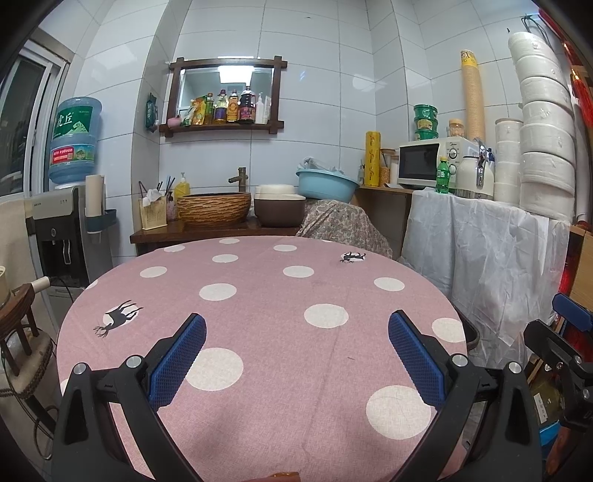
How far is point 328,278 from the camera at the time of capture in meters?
0.483

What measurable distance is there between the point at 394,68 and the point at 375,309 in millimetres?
1609

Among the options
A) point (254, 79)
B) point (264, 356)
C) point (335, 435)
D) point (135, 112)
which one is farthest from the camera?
point (254, 79)

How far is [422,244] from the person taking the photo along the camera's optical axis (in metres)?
0.844

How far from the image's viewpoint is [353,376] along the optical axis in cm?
21.8

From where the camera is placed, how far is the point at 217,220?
96.6 centimetres

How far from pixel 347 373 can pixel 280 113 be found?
1463 mm

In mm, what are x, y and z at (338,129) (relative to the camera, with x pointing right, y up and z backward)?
(277, 815, -1391)

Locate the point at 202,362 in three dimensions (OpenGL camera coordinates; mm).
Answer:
(-110, -132, -224)

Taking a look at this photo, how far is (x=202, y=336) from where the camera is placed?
10.4cm

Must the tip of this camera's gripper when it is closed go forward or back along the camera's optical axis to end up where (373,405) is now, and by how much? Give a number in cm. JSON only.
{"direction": "forward", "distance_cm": 4.5}

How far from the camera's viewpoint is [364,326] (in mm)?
311

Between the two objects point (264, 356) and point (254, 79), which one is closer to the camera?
point (264, 356)

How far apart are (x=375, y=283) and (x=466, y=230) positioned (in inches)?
19.22

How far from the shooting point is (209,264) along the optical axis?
0.525m

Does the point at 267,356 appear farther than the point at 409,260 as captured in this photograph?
No

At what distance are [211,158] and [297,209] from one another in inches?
27.56

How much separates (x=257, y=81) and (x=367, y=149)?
0.854 metres

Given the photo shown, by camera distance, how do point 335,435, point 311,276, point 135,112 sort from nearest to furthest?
point 335,435 → point 311,276 → point 135,112

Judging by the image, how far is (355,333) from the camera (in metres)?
0.295

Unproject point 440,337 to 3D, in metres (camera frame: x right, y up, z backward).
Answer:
(0.211, -0.131, -0.270)

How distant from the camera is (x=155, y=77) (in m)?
0.808

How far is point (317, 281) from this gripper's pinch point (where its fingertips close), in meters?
0.336

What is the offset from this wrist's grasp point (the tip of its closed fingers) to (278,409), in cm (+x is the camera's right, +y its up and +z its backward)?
(-1.7, -11.6, -4.4)

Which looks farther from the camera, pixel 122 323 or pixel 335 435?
pixel 122 323

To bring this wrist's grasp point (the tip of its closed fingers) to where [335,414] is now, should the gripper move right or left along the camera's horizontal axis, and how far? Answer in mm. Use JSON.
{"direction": "right", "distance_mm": 35}

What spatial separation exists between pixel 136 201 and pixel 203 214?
1.234ft
